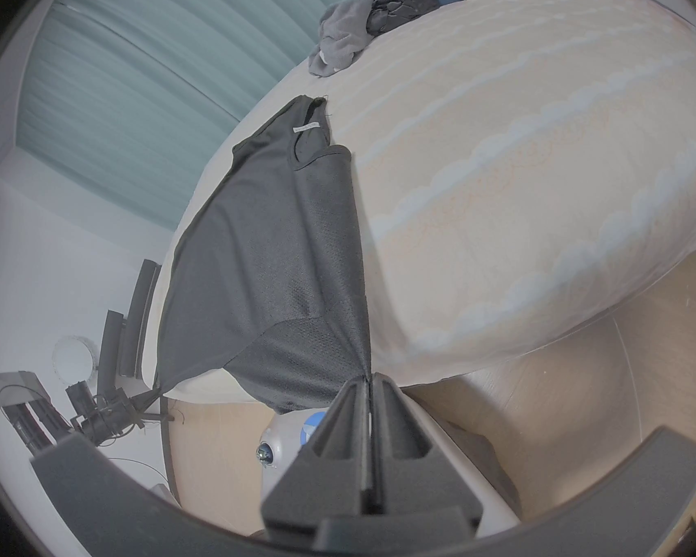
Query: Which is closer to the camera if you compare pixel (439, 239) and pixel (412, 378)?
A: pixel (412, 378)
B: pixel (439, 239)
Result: B
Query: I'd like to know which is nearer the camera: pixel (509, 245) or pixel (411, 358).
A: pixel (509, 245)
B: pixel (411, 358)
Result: A
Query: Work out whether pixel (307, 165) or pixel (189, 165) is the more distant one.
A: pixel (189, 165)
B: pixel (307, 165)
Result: A
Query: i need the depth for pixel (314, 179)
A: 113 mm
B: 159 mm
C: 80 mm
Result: B
